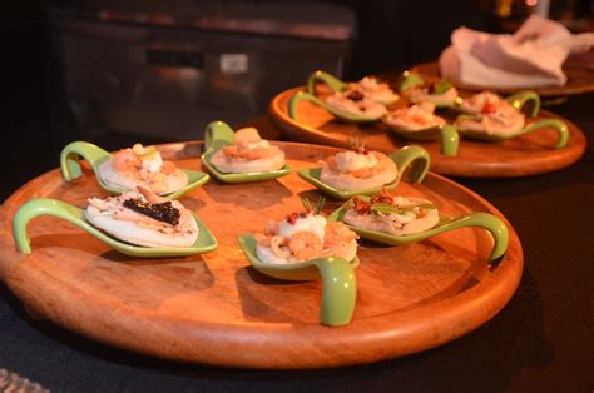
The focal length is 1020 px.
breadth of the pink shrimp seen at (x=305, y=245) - 0.02 metres
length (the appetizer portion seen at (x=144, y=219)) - 0.08 metres
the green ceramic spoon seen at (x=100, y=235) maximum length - 0.13 metres
